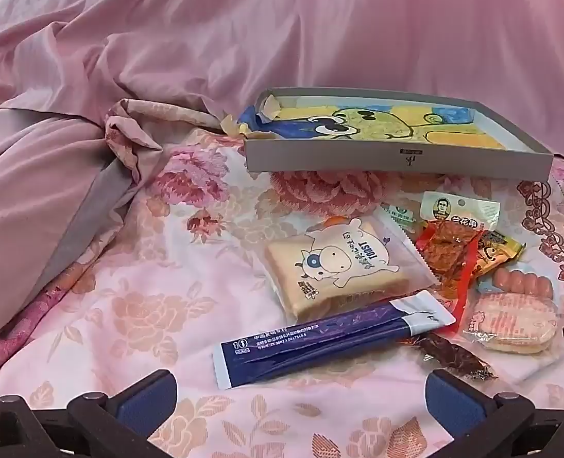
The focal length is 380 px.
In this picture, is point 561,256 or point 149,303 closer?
point 149,303

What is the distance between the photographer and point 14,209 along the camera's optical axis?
0.915 ft

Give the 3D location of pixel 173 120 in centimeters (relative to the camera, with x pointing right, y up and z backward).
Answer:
(-14.8, 15.2, -50.1)

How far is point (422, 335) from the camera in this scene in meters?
0.253

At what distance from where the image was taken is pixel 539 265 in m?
0.338

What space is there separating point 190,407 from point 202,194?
287mm

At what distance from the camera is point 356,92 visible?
580 mm

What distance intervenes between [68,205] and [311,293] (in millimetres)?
245

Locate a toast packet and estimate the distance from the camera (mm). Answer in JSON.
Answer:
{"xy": [338, 268], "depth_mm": 311}

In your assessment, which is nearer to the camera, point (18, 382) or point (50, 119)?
point (18, 382)

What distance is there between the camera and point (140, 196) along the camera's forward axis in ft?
1.459

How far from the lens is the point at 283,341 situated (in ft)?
0.832

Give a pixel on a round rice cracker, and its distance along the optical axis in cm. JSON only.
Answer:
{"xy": [516, 325], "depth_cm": 23.6}

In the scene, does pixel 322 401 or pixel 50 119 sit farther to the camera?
pixel 50 119

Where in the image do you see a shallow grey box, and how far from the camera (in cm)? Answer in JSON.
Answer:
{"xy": [392, 164], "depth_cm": 37.8}

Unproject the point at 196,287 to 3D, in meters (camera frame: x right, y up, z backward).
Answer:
(-0.073, -0.048, -0.320)

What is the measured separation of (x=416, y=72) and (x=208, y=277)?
21.22 inches

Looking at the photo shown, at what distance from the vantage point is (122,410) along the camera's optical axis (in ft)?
0.297

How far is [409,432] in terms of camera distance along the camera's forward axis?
0.191 meters

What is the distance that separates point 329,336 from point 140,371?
134 mm

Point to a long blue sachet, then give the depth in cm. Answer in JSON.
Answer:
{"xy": [328, 338], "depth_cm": 25.1}
